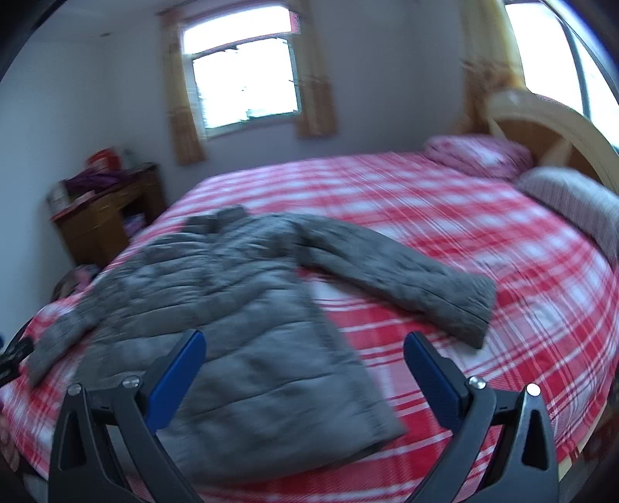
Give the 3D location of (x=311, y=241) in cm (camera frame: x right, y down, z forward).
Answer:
(1.5, -4.0, 41.0)

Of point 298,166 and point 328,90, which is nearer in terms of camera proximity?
point 298,166

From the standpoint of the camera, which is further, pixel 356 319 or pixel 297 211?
pixel 297 211

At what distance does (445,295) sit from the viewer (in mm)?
260

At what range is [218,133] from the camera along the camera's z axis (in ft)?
6.334

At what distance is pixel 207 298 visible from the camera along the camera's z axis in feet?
1.044

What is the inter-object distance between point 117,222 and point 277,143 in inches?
61.84

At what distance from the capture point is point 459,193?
25.73 inches

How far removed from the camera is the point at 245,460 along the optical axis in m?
0.130

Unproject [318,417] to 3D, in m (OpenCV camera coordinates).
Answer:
(0.012, 0.112, 0.149)

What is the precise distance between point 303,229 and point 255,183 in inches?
28.03

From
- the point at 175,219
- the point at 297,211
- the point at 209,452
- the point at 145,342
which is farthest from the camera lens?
the point at 175,219

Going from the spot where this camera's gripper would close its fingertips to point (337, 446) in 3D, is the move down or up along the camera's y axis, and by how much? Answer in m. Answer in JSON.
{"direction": "down", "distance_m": 0.094}

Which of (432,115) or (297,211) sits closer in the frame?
(297,211)

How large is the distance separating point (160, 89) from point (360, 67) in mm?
1948

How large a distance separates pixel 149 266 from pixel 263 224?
0.281 metres

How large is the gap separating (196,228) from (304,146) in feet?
5.852

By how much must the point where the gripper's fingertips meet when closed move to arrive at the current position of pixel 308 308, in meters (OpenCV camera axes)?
(0.006, 0.012, 0.137)

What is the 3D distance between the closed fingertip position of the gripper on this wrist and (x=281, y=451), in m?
0.099

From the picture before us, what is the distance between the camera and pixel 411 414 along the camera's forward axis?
17.6 centimetres

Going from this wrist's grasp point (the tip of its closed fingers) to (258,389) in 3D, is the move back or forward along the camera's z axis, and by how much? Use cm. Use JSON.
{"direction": "forward", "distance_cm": 4.4}

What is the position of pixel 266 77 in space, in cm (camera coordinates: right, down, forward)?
(-34.0, -177.7, 171.5)

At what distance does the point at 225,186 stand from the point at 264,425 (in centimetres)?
117.6

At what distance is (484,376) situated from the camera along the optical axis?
182mm

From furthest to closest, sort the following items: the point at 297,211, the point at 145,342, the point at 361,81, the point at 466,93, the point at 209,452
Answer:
the point at 361,81, the point at 466,93, the point at 297,211, the point at 145,342, the point at 209,452

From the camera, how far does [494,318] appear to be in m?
0.242

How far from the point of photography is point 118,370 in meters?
0.228
